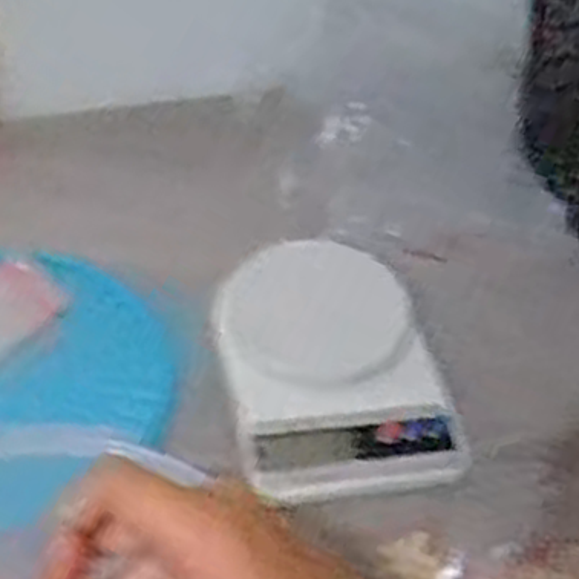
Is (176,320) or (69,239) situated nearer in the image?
(176,320)

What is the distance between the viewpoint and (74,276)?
734 millimetres

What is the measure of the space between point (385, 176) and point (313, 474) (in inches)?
10.58

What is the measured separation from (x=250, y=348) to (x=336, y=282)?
0.07m

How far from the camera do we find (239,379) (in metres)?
0.68

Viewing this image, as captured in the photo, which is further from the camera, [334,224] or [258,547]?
[334,224]

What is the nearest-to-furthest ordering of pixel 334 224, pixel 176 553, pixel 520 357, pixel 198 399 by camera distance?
pixel 176 553 < pixel 198 399 < pixel 520 357 < pixel 334 224

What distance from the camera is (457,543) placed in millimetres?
627

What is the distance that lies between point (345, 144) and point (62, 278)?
239mm

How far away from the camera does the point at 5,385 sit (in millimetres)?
680

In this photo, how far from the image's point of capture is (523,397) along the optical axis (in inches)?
28.24

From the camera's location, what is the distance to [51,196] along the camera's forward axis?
2.771ft

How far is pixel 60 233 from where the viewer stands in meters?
0.85

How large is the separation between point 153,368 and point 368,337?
13.4cm

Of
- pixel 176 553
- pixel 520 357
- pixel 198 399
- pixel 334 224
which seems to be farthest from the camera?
pixel 334 224

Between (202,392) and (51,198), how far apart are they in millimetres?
254

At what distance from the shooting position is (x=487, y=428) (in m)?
0.69

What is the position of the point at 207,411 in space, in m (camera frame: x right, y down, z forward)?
(-0.048, 0.070, 0.660)

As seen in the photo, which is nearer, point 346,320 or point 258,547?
point 258,547

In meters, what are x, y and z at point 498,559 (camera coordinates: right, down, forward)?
(0.111, 0.143, 0.613)

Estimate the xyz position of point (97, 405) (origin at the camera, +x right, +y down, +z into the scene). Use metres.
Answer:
(-0.114, 0.068, 0.672)

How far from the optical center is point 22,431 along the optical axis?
662 mm

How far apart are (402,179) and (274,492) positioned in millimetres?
301
